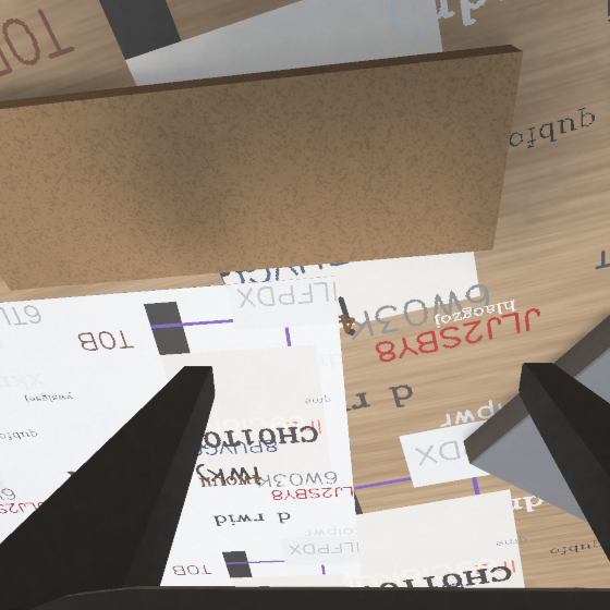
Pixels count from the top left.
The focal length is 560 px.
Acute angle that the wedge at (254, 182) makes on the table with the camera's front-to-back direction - 82°
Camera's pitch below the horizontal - 56°
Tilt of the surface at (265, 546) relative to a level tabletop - 0°
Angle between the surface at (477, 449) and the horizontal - 89°
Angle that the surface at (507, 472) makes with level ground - 0°
